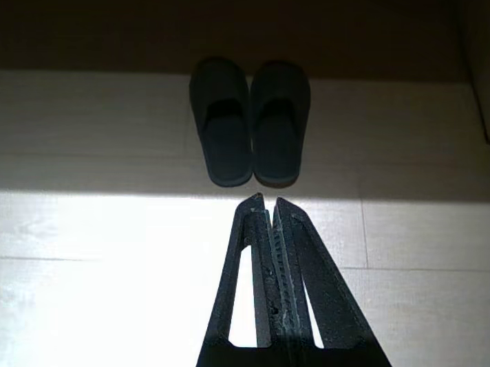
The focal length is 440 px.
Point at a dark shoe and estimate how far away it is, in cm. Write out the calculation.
Location: (217, 89)
Opposite edges: (196, 123), (246, 121)
Size in pixels = sqrt((246 - 196)^2 + (123 - 121)^2) = 50 px
Physical size: about 9.0 cm
Depth = focal length * physical size / size in pixels = 440 * 9.0 / 50 = 79.2 cm
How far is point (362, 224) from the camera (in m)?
0.744
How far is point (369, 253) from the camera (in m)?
0.725
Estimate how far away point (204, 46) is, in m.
0.890
